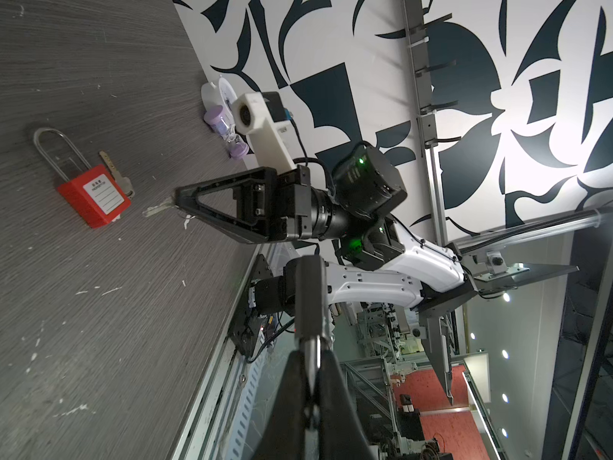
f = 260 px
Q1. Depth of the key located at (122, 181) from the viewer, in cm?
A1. 29.2 centimeters

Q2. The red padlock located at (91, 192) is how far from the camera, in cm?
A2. 23.8 centimeters

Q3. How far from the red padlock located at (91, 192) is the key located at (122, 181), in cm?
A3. 5.8 centimeters

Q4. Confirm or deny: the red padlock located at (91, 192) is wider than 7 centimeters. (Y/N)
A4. N

